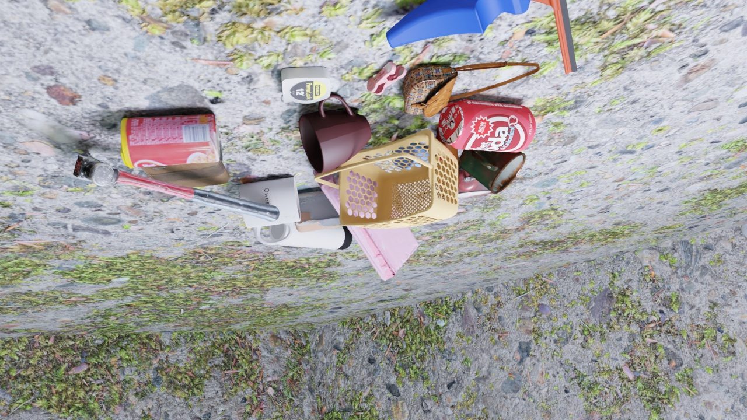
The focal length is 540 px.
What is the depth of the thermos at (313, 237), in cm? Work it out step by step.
Opposite edges: (263, 236), (352, 241)
Real size parallel to the image plane ≈ 21.3 cm
Size in the image = √((352 − 263)² + (241 − 236)²) = 89 px
Distance from the camera = focal length × real size / size in the image = 540 × 21.3 / 89 = 129.2 cm
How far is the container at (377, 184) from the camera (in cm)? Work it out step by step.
Opposite edges: (338, 210), (459, 169)
Real size parallel to the image plane ≈ 19.7 cm
Size in the image = √((459 − 338)² + (210 − 169)²) = 128 px
Distance from the camera = focal length × real size / size in the image = 540 × 19.7 / 128 = 83.1 cm
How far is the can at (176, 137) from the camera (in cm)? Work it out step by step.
Opposite edges: (121, 143), (218, 139)
Real size parallel to the image plane ≈ 13.1 cm
Size in the image = √((218 − 121)² + (143 − 139)²) = 97 px
Distance from the camera = focal length × real size / size in the image = 540 × 13.1 / 97 = 72.9 cm
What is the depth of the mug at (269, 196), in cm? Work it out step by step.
Opposite edges: (270, 180), (270, 245)
Real size parallel to the image plane ≈ 12.1 cm
Size in the image = 245 − 180 = 65 px
Distance from the camera = focal length × real size / size in the image = 540 × 12.1 / 65 = 100.5 cm
